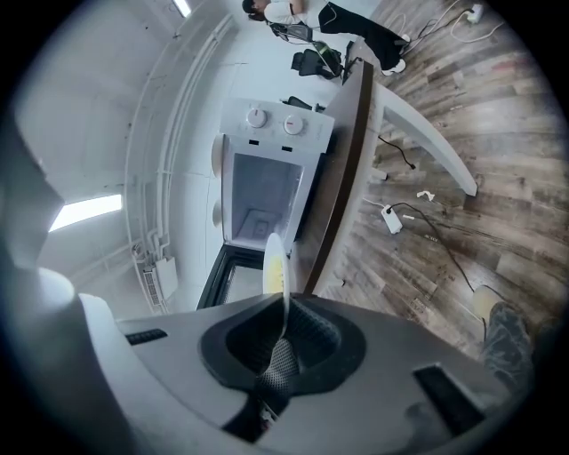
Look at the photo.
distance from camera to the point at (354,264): 116 cm.
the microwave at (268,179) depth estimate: 56 cm.
